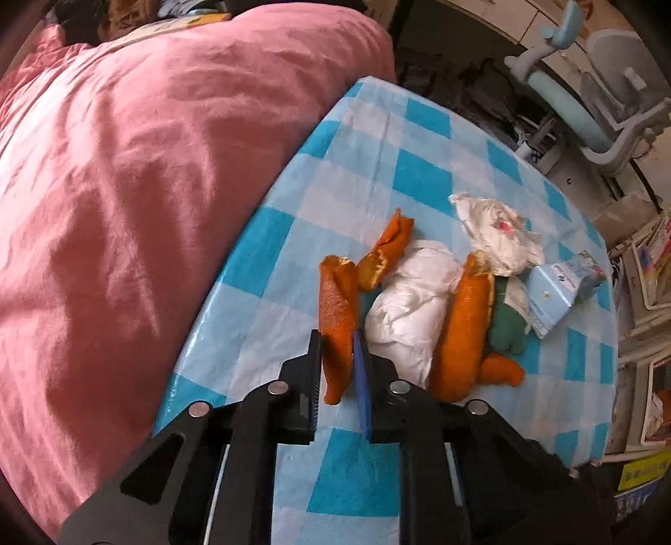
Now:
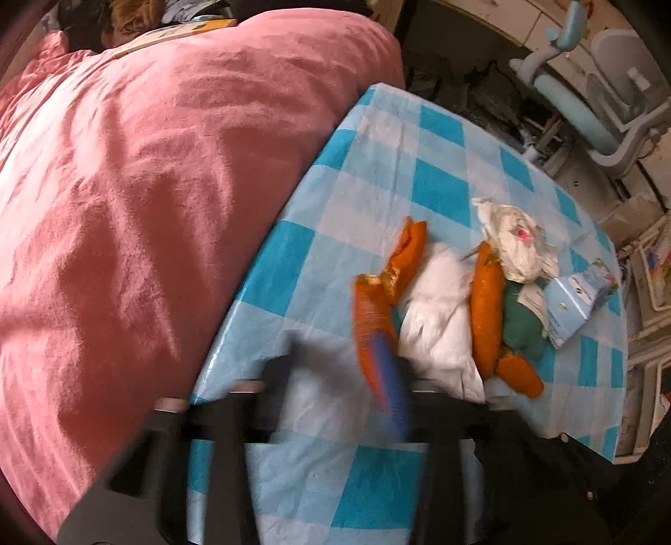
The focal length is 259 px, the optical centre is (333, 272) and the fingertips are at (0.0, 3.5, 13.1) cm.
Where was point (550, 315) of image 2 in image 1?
[532, 304]
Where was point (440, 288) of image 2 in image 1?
[418, 276]
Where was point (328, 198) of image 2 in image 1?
[308, 185]
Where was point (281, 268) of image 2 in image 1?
[261, 251]
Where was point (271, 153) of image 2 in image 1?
[255, 142]
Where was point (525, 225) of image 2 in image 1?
[506, 217]
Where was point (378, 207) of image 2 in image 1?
[358, 195]
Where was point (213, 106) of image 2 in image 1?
[200, 98]
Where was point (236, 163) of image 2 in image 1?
[221, 152]
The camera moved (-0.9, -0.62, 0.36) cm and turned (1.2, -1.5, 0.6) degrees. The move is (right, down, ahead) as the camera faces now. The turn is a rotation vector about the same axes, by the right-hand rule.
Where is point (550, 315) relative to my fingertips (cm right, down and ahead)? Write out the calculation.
Same point in image 1: (532, 304)
Lens distortion: too large to triangulate
Depth by eye ≈ 14.4 cm
Right of the camera ≈ 16.5 cm
Down from the camera ≈ 3.3 cm
Offset = (right, down, depth) - fingertips = (16.5, 3.3, 14.4) - (0.0, 3.5, 13.1) = (16.5, -0.2, 1.3) cm
Is that point where the fingertips would close? no
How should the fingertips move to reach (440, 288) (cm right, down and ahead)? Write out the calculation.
Same point in image 1: (418, 276)
Lens distortion: too large to triangulate
Depth by eye ≈ 13.9 cm
Right of the camera ≈ 6.1 cm
Down from the camera ≈ 0.9 cm
Offset = (right, down, depth) - fingertips = (6.1, 0.9, 13.9) - (0.0, 3.5, 13.1) = (6.1, -2.6, 0.8) cm
Is that point where the fingertips would close? no
